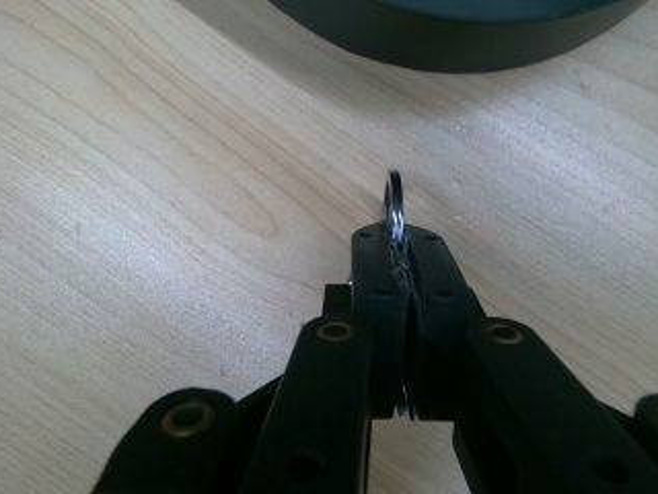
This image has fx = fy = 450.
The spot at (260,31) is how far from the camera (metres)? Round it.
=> It's about 0.12 metres away.
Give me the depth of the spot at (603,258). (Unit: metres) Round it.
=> Its depth is about 0.12 metres.
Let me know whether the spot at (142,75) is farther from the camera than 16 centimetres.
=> no
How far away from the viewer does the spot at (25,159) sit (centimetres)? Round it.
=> 13 centimetres or so.
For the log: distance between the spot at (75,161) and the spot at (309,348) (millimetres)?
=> ~97 millimetres
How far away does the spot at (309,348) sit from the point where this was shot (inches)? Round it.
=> I'd say 3 inches.
